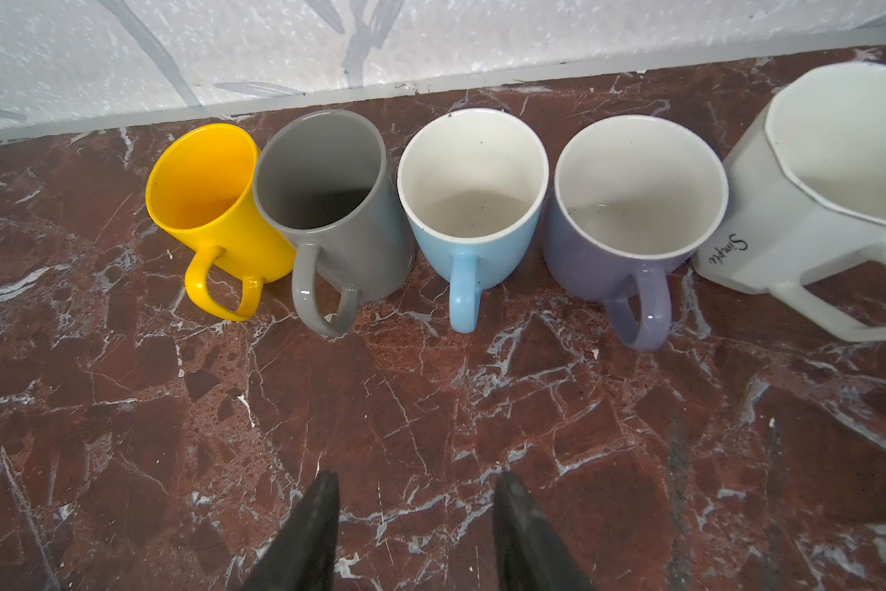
Prompt: After trading the spots of the grey mug located at column 325, row 196 and the lilac mug located at column 639, row 189, which way would the lilac mug located at column 639, row 189 have moved in the picture, left or right?
Response: left

Prompt: Suppose a bug flipped the camera feed horizontally. Would the lilac mug located at column 639, row 189 then show up to the right or left of the grey mug located at column 325, row 196?
Response: left

Prompt: Numbering the items starting from the image's right edge, which gets number 1, the white faceted mug located at column 845, row 163 or the light-blue mug located at column 475, row 159?
Response: the white faceted mug

Prompt: A speaker who always confuses left and right asks for 'the left one' of the light-blue mug located at column 475, row 159 and the white faceted mug located at column 845, row 163 in this picture. Which do they actually want, the light-blue mug located at column 475, row 159 or the white faceted mug located at column 845, row 163?
Response: the white faceted mug

Prompt: Would panning the wrist camera slightly left bring the yellow mug located at column 201, row 205 nearer the image centre?
Response: yes

